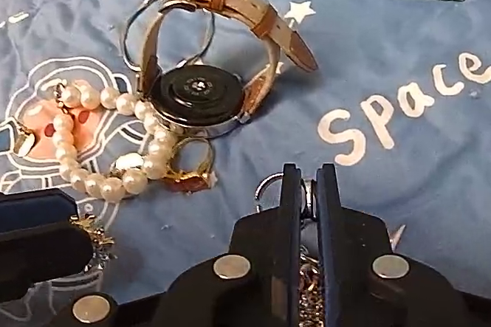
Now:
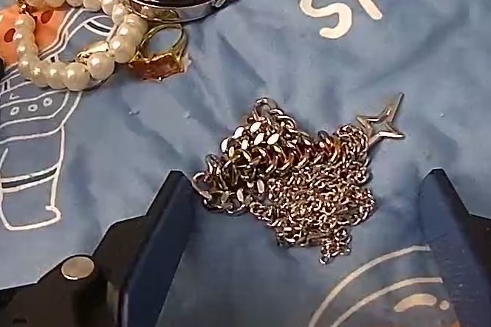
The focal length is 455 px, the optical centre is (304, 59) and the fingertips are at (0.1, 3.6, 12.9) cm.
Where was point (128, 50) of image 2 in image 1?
[160, 168]
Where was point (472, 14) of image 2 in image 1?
[483, 141]
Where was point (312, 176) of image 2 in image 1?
[319, 300]
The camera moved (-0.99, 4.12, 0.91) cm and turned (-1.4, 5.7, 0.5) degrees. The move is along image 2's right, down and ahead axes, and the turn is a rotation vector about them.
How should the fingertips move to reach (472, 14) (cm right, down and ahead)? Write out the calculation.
Same point in image 1: (483, 141)
Lens distortion: large, but it has little effect on this depth
With the camera's turn undone = (483, 141) rotated by (1.4, -5.7, -0.5) degrees = (433, 126)
Disparity in y = 126 - 14 = 112 px
Pixels from centre = 126 - 59 = 67 px
Depth = (focal length * move down - pixels from centre * move ahead) / disparity = (455 * 4.12 - 67 * 0.91) / 112 = (1874.6 - 60.97) / 112 = 1813.63 / 112 = 16.2 cm
Right of the camera ≈ 6.3 cm
Down from the camera ≈ -1.7 cm
Offset = (right, down, depth) - fingertips = (6.3, -1.7, 16.2) - (0.1, 3.6, 12.9) = (6.2, -5.3, 3.3) cm
Is that point where the fingertips would close? no
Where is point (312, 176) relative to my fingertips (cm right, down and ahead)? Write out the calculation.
Same point in image 1: (319, 300)
Lens distortion: too large to triangulate
Depth ≈ 12.3 cm
Right of the camera = (x - centre x) * depth / focal length = (312 - 304) * 12.3 / 455 = 0.2 cm
Down from the camera = (y - centre y) * depth / focal length = (176 - 59) * 12.3 / 455 = 3.2 cm
Offset = (right, down, depth) - fingertips = (0.2, 3.2, 12.3) - (0.1, 3.6, 12.9) = (0.1, -0.4, -0.6) cm
Is that point where the fingertips would close? yes
